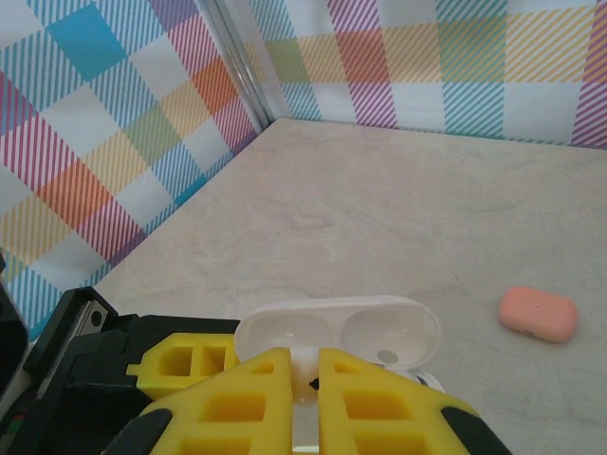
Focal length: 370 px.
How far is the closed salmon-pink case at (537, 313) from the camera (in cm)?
35.4
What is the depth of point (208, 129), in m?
0.791
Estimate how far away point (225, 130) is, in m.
0.826
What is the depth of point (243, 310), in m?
0.484
